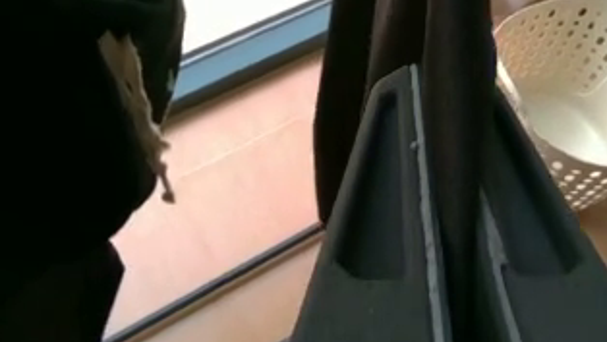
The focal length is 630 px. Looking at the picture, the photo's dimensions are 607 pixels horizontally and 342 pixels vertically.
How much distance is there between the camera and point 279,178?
1383 millimetres

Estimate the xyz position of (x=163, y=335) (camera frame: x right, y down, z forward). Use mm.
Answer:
(-254, 302, 1246)

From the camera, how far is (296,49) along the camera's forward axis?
1513 mm

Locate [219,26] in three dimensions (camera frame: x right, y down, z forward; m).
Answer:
(-0.195, -0.345, 1.509)

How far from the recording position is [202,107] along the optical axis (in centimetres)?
146.9

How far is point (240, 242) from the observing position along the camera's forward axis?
52.05 inches

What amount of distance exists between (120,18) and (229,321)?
3.263ft

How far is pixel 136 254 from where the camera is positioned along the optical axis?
51.83 inches

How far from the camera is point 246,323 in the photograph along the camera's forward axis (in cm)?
125.0

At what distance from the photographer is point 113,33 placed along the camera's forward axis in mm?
326

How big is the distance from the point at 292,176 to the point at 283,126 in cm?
13.0

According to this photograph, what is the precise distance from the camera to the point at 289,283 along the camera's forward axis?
1284 millimetres

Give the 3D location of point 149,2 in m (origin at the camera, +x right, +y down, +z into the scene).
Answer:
(-0.089, -0.100, 0.379)

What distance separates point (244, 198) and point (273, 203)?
0.063m

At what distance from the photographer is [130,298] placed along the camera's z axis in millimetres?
1274

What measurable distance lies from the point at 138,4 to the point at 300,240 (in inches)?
39.68
